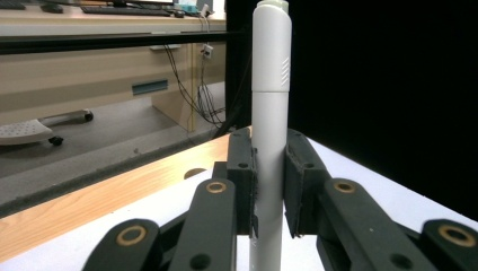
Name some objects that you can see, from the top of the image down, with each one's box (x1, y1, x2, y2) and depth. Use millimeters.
- computer keyboard: [81, 6, 170, 17]; 1286 mm
- beige desk: [0, 6, 225, 130]; 1015 mm
- black computer mouse: [174, 10, 185, 18]; 1409 mm
- black cable: [165, 45, 222, 128]; 1771 mm
- beige desk: [0, 136, 229, 262]; 305 mm

